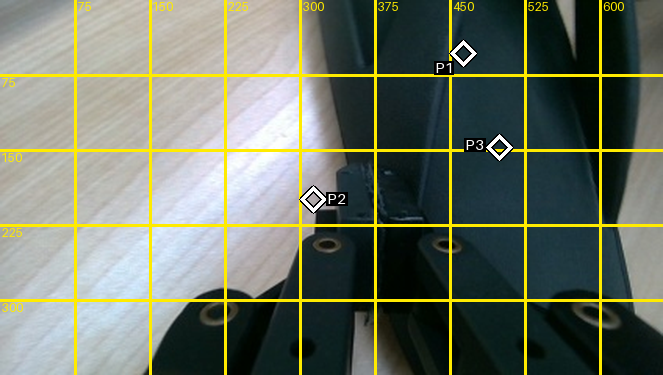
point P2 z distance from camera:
0.127 metres.
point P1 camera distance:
0.149 metres.
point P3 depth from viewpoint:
0.137 metres.
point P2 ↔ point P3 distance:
0.078 metres.
